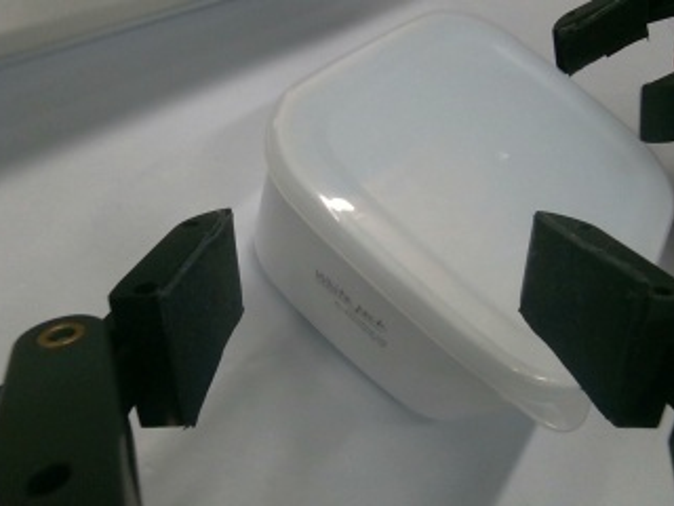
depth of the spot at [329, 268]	13.5 cm
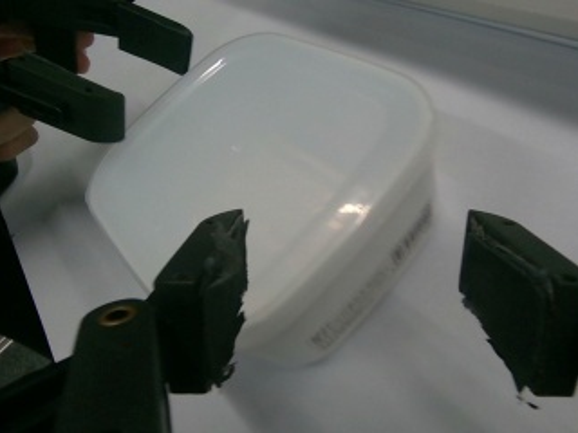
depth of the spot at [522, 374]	7.4 cm
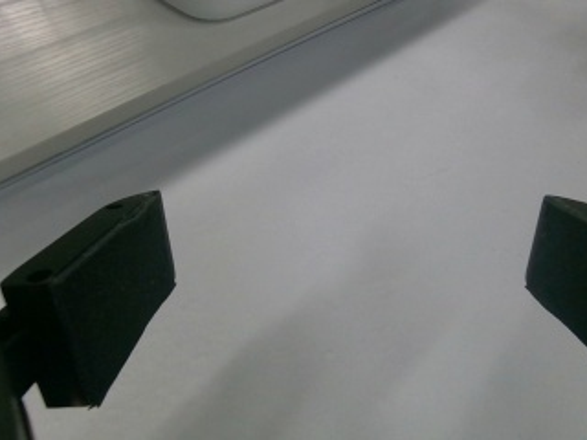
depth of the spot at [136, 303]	8.3 cm
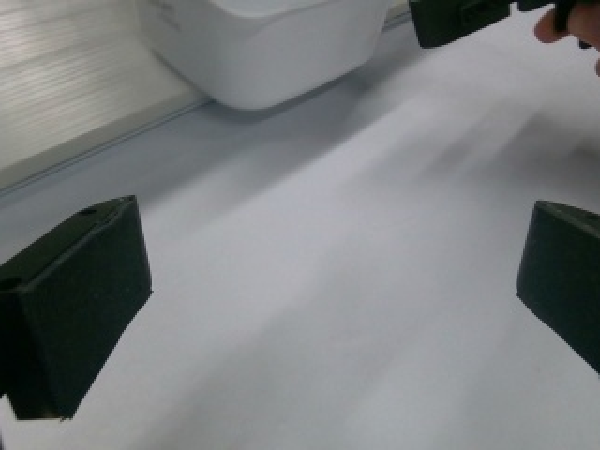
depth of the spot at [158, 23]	20.9 cm
